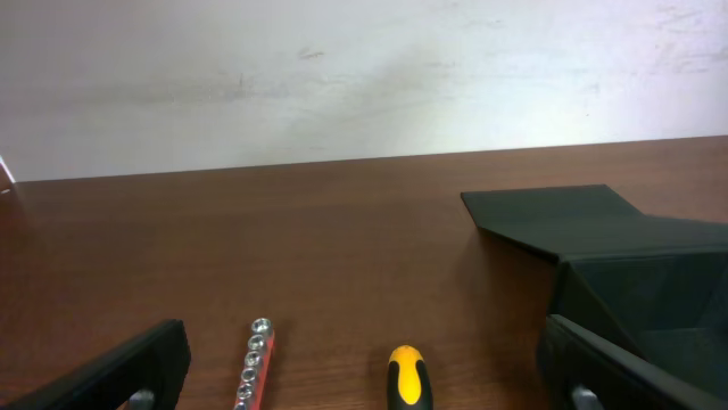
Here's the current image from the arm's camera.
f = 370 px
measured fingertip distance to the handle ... 16.1 centimeters
